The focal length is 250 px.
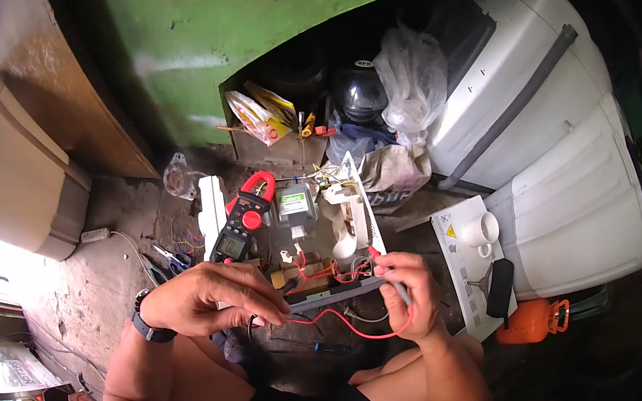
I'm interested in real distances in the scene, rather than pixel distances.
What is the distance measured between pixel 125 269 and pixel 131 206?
269 mm

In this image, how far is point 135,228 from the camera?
75.9 cm

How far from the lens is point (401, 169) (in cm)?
72.7

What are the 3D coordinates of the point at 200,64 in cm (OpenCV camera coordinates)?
(-28.1, -33.1, 46.5)

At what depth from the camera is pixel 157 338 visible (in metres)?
0.197

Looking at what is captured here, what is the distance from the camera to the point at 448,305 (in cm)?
83.6

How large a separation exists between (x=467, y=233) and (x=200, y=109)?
0.900 meters

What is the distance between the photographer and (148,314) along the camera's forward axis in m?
0.195

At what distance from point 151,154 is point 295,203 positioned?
2.429 ft

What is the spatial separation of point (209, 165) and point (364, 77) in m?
0.626

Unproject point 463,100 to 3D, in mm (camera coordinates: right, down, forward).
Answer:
(410, -283, 567)

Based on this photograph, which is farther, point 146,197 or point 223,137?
point 146,197

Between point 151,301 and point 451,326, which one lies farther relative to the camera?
point 451,326

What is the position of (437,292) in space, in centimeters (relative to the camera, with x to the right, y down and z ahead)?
(14.7, 11.3, 26.4)

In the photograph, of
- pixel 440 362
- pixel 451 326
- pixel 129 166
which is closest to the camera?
pixel 440 362

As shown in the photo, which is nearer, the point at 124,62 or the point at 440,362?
the point at 440,362

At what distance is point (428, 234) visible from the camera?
3.096 feet

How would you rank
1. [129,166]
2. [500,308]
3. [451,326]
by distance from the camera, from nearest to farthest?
[500,308] < [129,166] < [451,326]

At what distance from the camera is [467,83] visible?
53.2 centimetres

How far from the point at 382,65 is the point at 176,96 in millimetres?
611

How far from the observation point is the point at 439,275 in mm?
866

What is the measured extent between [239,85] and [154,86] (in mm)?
274

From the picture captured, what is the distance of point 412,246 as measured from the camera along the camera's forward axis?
90.0cm
